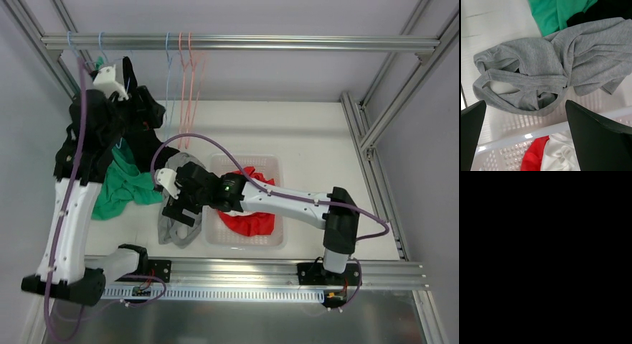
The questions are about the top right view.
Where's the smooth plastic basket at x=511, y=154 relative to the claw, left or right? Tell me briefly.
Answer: The answer is left.
